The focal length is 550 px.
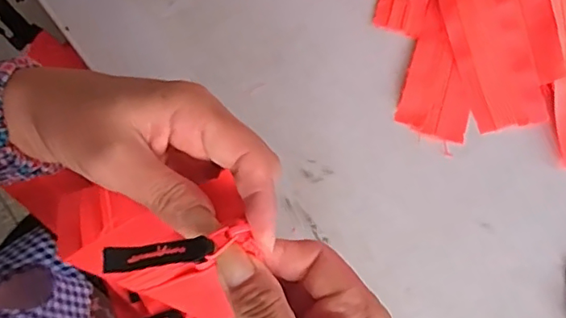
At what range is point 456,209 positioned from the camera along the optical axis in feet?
1.509

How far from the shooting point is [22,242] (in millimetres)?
475

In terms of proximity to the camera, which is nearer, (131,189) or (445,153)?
(131,189)

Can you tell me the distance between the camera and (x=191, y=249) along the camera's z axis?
0.236 m

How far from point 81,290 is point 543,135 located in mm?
409

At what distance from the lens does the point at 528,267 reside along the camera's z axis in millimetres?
443

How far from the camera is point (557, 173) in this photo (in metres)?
0.466

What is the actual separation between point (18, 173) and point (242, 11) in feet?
0.964

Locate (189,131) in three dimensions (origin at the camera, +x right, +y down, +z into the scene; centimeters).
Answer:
(-4.3, -1.3, 24.9)

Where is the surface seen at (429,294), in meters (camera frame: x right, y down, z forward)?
(0.116, 0.107, 0.435)

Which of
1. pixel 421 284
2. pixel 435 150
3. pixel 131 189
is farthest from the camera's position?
pixel 435 150

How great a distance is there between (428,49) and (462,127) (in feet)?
0.267

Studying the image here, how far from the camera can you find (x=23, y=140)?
0.965ft

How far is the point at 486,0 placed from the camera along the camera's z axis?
49.3 cm

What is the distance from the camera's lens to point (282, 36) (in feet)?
1.717

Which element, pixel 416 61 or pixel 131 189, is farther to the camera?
pixel 416 61

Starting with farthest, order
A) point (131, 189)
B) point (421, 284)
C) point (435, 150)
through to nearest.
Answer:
point (435, 150) → point (421, 284) → point (131, 189)

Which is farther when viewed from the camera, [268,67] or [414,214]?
[268,67]

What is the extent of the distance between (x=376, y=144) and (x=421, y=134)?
4.2 centimetres

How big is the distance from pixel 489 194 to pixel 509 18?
0.162 meters

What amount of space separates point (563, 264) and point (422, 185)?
0.129 meters

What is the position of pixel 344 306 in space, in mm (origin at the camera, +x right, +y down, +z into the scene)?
(27, 64, 239)

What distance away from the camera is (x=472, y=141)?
483mm
